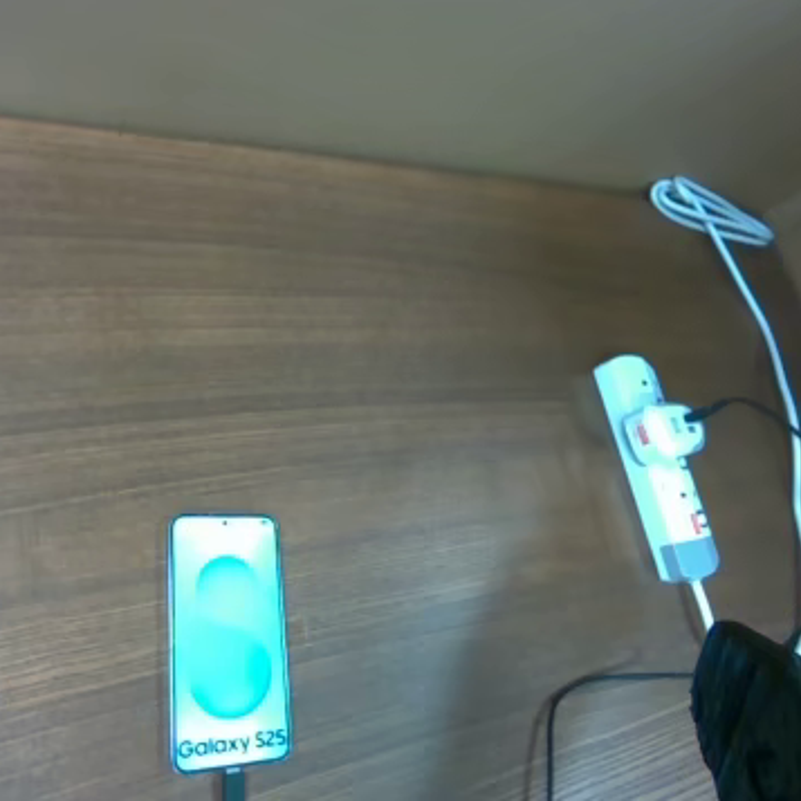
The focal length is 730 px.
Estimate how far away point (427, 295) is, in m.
0.62
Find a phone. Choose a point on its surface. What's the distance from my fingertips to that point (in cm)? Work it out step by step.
Where the fingertips would meet: at (347, 656), depth ≈ 9.5 cm
Phone: at (229, 701), depth ≈ 42.3 cm
Forward = object depth - fingertip depth = 42.3 - 9.5 = 32.8 cm
Right of the fingertips ≈ -7.2 cm
Down from the fingertips ≈ 14.2 cm
Distance = sqrt(forward^2 + right^2 + down^2) = sqrt(32.8^2 + (-7.2)^2 + 14.2^2) = 36.5 cm
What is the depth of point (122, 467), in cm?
45.0
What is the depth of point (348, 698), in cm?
46.1
